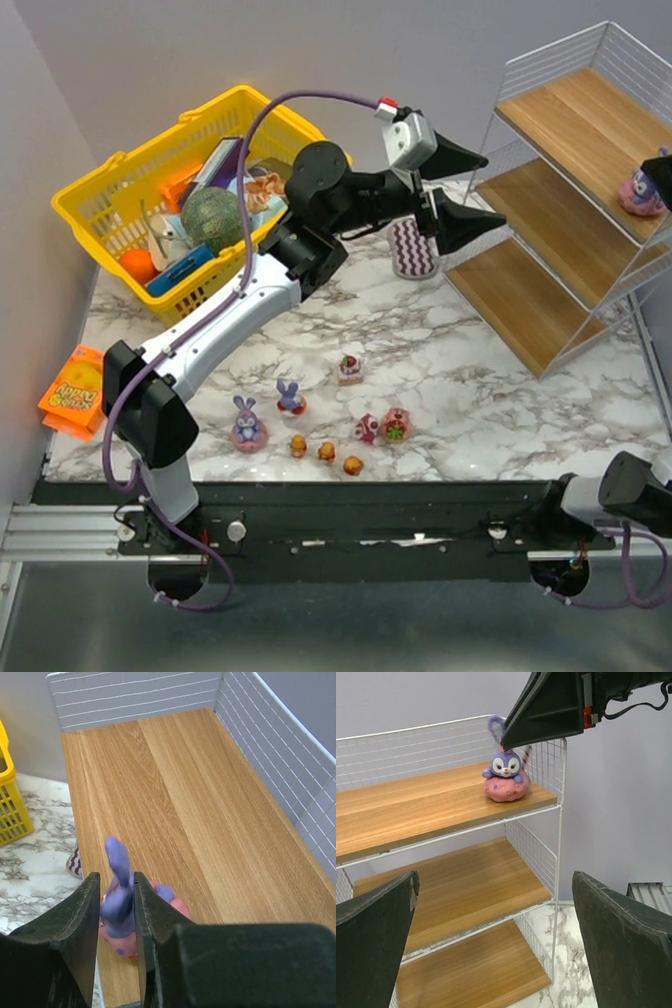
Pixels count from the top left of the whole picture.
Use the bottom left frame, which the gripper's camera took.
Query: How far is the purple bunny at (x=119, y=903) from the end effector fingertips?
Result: Around 1.4cm, I'd say.
